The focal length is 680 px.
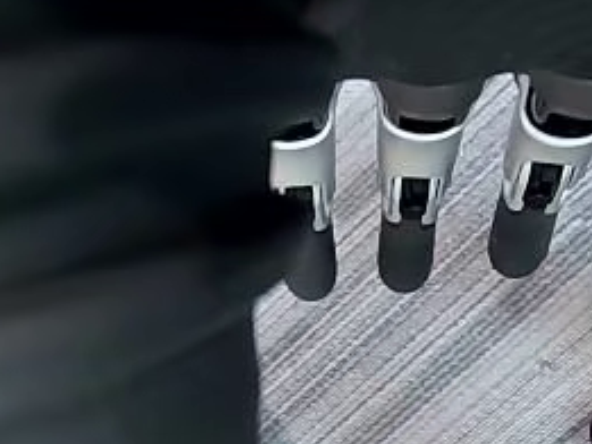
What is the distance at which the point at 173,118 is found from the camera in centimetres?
5.4

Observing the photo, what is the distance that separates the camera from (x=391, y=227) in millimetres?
188

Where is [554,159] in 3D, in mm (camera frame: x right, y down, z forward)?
(54, -13, 143)

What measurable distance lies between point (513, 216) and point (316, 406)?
473 mm

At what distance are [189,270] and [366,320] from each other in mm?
568

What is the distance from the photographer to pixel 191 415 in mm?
60

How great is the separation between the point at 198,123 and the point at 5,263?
0.017 meters

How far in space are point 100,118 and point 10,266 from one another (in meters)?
0.012

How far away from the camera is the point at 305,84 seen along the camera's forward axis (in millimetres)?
63

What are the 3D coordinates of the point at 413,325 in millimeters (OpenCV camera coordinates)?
(104, 91, 594)

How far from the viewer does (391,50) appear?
88 mm

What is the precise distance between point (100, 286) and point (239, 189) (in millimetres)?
15

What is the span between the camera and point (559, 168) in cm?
14.9

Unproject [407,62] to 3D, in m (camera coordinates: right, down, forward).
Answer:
(0.014, -0.020, 0.091)

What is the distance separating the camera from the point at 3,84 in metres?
0.047

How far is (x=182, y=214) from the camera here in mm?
57

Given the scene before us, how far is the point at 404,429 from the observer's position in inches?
22.53
